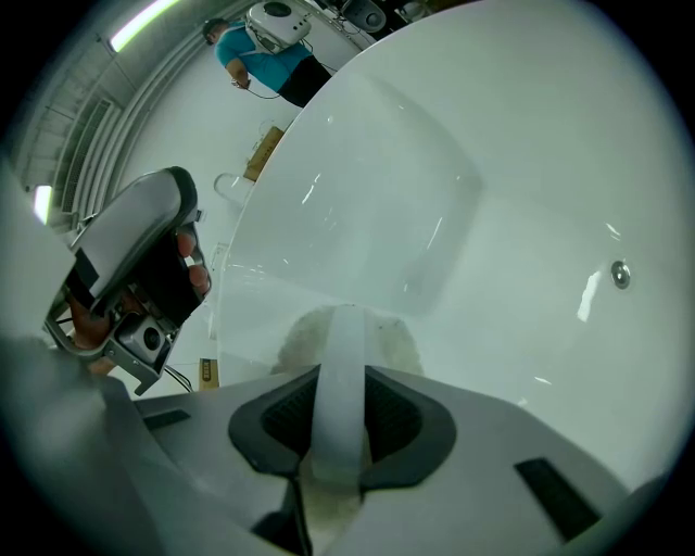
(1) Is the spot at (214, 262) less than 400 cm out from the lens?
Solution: Yes.
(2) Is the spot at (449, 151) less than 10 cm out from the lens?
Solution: No.
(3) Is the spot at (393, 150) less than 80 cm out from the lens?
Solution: Yes.
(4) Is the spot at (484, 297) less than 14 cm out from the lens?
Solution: No.
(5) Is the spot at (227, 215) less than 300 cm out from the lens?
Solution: Yes.
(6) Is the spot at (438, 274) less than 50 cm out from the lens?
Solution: Yes.
